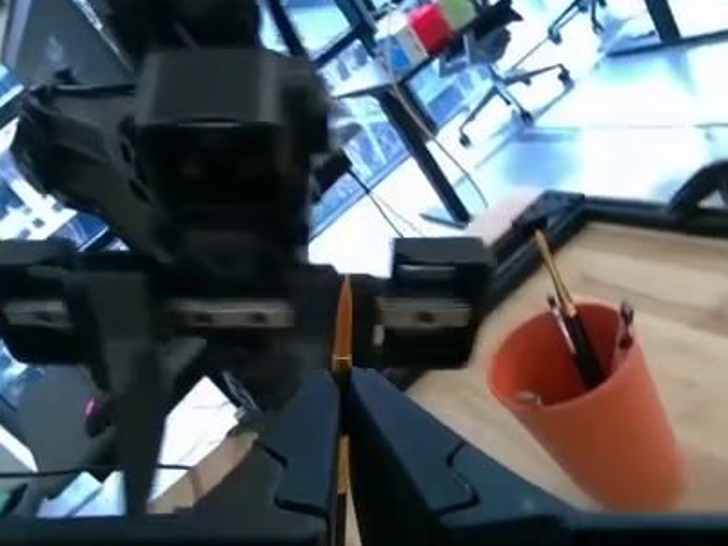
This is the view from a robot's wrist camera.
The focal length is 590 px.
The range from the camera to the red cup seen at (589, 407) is 31.8 cm.
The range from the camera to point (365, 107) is 313.9 cm.
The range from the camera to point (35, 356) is 21.3 cm.
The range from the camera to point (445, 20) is 219.3 cm.
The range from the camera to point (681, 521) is 3.7 cm.
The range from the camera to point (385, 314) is 21.8 cm.
